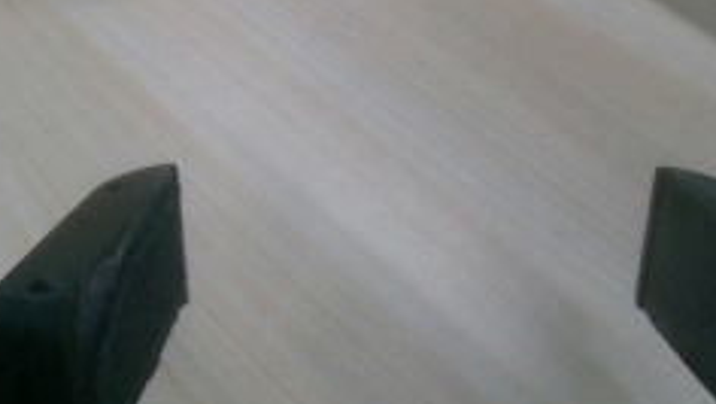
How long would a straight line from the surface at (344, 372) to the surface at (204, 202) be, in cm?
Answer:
4.6
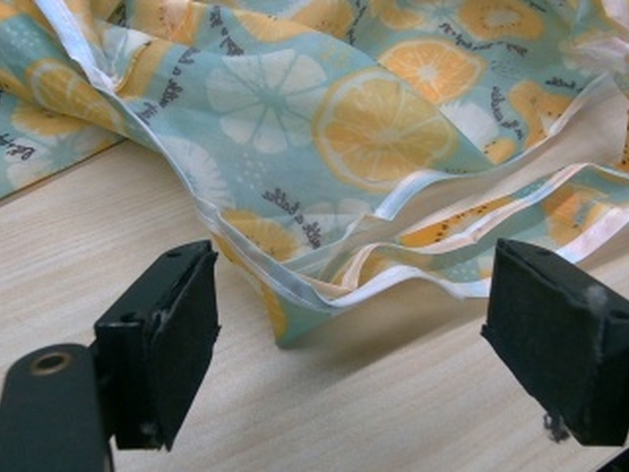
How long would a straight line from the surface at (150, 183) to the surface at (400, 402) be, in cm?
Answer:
12.7
